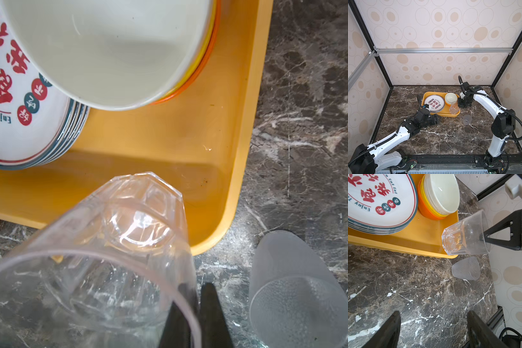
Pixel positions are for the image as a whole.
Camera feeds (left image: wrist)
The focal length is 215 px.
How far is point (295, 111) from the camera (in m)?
0.195
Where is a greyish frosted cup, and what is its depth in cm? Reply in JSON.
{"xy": [297, 292], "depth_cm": 15.7}
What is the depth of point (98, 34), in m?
0.147
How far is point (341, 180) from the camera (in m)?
0.203
